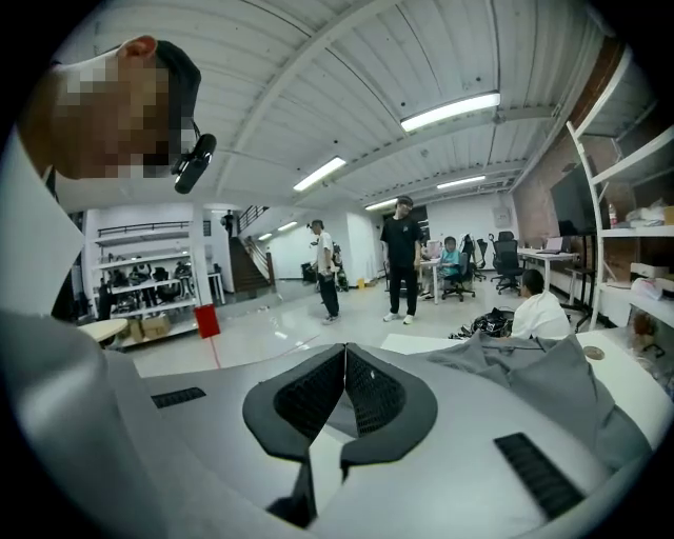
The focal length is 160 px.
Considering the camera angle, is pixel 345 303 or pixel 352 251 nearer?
pixel 345 303

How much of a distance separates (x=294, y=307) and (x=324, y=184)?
282.1 cm

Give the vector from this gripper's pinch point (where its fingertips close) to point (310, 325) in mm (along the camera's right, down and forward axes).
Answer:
(-553, 878, 2347)

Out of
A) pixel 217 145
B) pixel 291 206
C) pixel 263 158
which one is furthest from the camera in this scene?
pixel 291 206

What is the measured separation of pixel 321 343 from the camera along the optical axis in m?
1.866

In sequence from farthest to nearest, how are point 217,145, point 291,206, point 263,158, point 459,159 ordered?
point 291,206, point 459,159, point 263,158, point 217,145

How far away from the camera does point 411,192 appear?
416.6 centimetres

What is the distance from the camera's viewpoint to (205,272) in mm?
2592

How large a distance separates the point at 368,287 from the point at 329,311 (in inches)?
95.87

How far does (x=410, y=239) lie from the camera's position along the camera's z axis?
1.898 meters

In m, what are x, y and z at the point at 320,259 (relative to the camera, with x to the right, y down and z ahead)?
(-0.366, -0.130, 2.386)

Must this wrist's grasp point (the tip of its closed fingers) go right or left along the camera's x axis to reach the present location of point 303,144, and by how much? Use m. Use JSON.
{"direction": "left", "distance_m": 0.657}

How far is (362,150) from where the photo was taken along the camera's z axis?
2.499 m

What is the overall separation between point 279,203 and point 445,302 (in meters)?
4.539

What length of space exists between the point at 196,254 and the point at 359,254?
4.269 meters

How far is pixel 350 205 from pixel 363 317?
11.797 ft

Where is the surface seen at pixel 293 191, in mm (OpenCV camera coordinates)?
(-1345, -2011, 3814)

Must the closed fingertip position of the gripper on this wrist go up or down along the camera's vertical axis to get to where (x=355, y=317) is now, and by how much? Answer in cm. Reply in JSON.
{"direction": "down", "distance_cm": 78.3}

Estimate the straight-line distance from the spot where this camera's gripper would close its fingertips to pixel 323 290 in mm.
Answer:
2404

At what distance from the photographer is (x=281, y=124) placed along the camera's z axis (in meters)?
1.644

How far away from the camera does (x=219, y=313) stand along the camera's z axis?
2859mm

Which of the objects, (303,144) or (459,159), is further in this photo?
(459,159)

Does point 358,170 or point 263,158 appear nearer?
point 263,158

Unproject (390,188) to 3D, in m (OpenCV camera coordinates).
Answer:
(1.378, -2.417, 4.479)

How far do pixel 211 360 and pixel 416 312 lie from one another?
300.2 cm

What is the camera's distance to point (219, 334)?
220.0 centimetres

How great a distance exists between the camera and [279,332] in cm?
229.3
